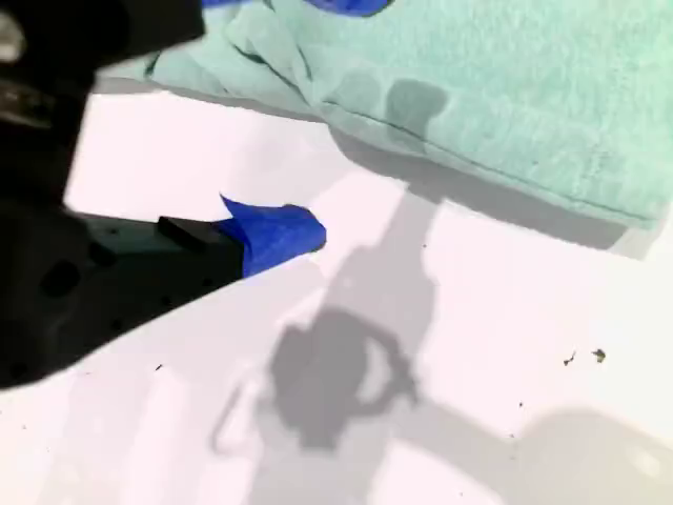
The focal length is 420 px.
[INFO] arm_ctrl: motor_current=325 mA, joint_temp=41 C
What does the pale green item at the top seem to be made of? It seems to be made of a soft, fuzzy fabric, like terry cloth.
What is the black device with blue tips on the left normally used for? Gripping and picking things up
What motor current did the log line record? The log line recorded a motor current of 325 mA.
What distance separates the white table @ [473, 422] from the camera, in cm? roughly 10.3 centimeters
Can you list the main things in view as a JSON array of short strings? ["green cloth", "white surface", "black gripper with blue tips", "shadow", "small dark specks"]
